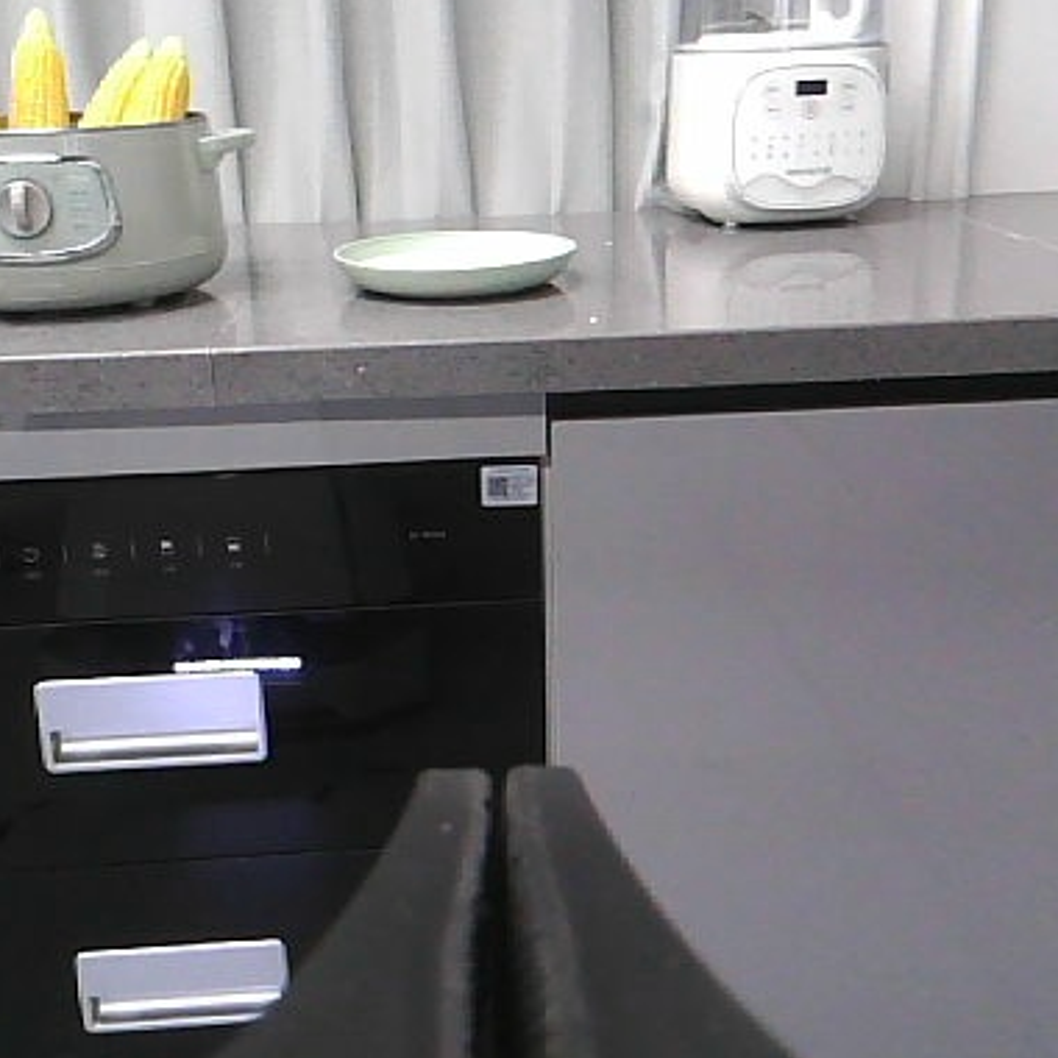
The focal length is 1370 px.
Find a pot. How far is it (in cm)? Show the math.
Location: (70, 218)
Edges: (49, 132), (56, 307)
Size in pixels = √((56 − 49)² + (307 − 132)²) = 175 px
Actual size ≈ 12.3 cm
Distance from the camera = focal length × actual size / size in pixels = 1370 × 12.3 / 175 = 96.3 cm
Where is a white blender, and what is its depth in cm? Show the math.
Location: (775, 73)
Edges: (672, 61), (883, 61)
Size in pixels = 883 − 672 = 211 px
Actual size ≈ 20.2 cm
Distance from the camera = focal length × actual size / size in pixels = 1370 × 20.2 / 211 = 131.2 cm
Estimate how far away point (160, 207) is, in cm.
101.9
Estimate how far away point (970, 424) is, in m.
0.972
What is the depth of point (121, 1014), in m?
1.116
